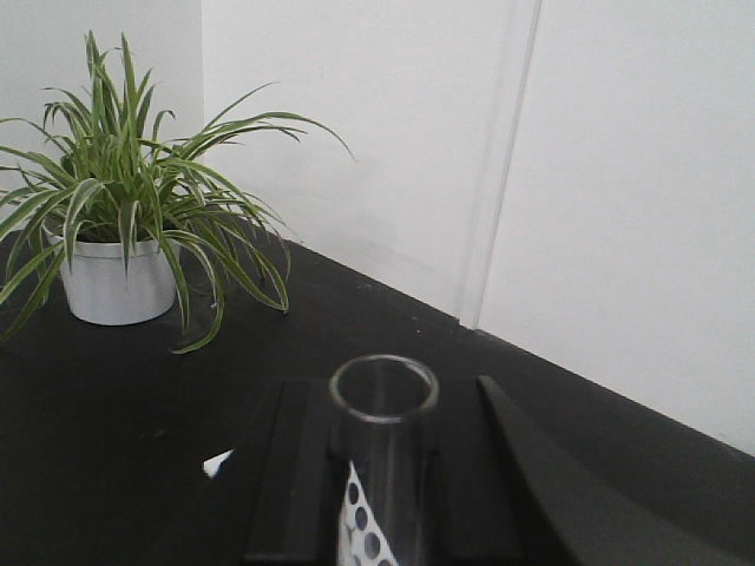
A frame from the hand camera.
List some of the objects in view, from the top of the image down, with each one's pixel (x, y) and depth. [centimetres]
- potted spider plant: [111, 210]; 72.3 cm
- small white object: [97, 285]; 76.7 cm
- small white object: [211, 466]; 48.5 cm

